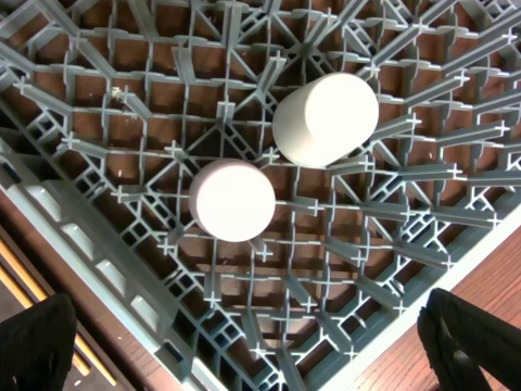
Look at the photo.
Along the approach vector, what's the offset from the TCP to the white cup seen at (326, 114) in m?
0.187 metres

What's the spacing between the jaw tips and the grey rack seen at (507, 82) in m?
0.419 metres

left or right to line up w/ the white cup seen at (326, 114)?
right

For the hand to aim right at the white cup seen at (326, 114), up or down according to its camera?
up

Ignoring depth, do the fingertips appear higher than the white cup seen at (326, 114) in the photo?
no

